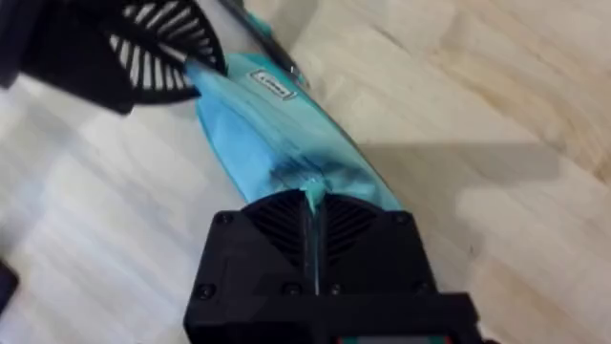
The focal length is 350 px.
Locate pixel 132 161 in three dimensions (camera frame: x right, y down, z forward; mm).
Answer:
(-162, -6, 319)

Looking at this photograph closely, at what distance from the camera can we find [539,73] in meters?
0.262

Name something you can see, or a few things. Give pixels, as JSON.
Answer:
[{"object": "bag", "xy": [267, 134]}]

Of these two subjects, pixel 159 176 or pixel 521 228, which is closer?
pixel 521 228

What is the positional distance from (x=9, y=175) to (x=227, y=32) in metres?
0.259

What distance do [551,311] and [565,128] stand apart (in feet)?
0.454

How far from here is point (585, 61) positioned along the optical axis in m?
0.257

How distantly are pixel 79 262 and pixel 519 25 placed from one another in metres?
0.431

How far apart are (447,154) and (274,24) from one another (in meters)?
0.178

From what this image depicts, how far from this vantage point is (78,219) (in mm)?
329

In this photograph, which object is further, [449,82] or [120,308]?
[120,308]

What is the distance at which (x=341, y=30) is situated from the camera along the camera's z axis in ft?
0.937

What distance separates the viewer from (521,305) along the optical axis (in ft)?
0.877

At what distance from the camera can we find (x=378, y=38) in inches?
11.05

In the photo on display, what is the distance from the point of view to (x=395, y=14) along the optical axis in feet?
0.913

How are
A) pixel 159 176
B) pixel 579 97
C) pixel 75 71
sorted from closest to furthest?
1. pixel 75 71
2. pixel 579 97
3. pixel 159 176

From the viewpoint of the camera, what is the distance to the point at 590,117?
0.844 ft

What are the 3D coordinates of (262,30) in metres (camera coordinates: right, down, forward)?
(-0.040, -0.114, 0.291)
